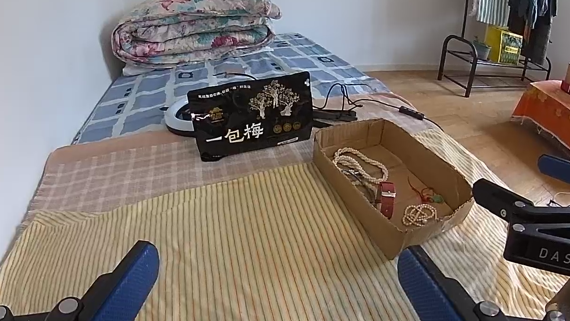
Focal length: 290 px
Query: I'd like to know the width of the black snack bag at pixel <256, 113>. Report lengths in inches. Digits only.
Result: 5.3
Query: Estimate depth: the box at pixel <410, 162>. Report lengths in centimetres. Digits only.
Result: 49.8
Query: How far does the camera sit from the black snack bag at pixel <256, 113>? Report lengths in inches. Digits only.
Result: 21.3
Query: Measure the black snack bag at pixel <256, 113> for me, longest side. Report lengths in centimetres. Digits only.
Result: 23.4
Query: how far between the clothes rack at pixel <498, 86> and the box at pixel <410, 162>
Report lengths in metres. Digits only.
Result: 2.282
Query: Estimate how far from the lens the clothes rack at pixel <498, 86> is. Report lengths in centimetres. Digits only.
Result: 188.7
